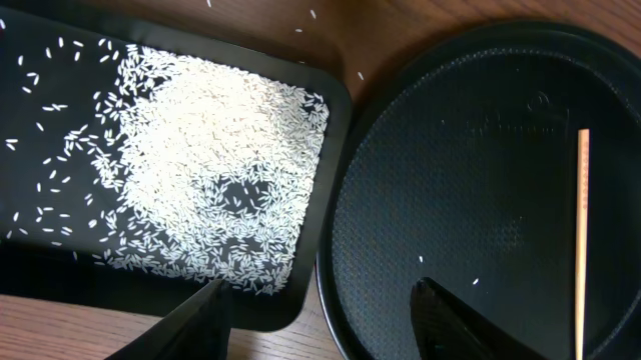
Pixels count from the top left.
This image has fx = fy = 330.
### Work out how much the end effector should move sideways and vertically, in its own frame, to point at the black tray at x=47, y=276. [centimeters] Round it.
19 centimeters to the left / 9 centimeters down

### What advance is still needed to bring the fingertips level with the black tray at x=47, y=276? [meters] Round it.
0.10 meters

